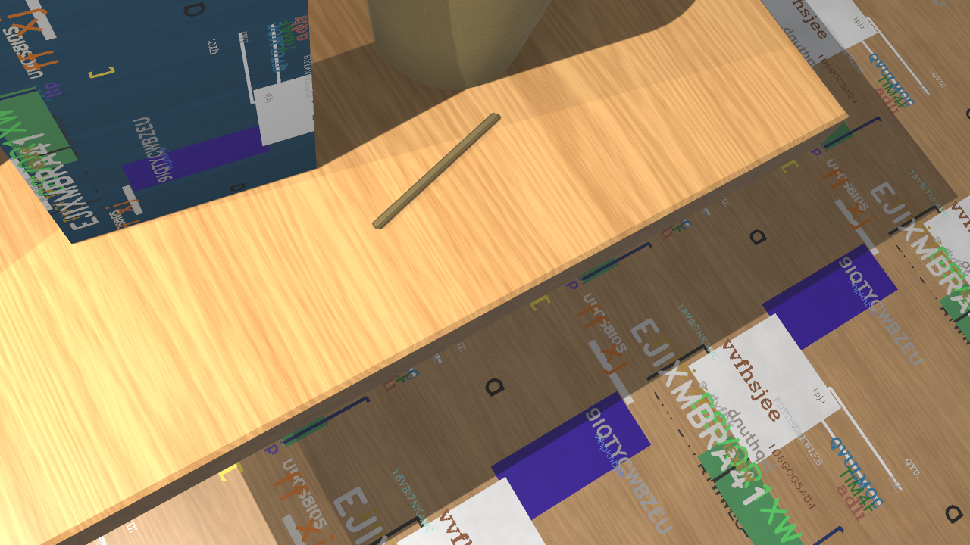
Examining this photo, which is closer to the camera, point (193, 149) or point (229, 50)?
point (229, 50)

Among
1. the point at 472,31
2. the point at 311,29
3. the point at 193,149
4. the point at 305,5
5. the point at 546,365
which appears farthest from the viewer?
the point at 546,365

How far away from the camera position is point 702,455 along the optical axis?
975 mm

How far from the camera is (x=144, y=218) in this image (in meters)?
0.332

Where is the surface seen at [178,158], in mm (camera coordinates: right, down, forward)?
(-101, -38, 304)

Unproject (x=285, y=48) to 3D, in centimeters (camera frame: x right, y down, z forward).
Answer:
(-5.9, -6.6, 27.1)

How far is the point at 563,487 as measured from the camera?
3.089ft

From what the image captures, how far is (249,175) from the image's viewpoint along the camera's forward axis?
13.17 inches

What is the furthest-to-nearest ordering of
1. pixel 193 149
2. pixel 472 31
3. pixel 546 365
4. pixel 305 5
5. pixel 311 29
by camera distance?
pixel 546 365, pixel 311 29, pixel 472 31, pixel 193 149, pixel 305 5

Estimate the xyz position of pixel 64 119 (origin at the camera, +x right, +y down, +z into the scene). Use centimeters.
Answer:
(-11.8, -4.3, 25.9)

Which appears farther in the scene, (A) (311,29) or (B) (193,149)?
(A) (311,29)

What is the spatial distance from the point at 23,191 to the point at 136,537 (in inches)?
24.55

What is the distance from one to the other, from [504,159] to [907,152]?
943mm

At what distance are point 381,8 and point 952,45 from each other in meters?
1.119

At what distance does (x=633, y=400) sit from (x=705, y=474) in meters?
0.106

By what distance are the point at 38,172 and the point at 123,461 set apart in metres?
0.098

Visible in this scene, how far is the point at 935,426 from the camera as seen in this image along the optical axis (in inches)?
40.36

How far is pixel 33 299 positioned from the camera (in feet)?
1.049

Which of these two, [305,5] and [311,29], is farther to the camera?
[311,29]

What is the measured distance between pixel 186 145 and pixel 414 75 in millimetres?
103

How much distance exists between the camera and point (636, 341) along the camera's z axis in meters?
1.008

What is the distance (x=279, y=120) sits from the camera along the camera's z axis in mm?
308

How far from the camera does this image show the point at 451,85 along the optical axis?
0.368m
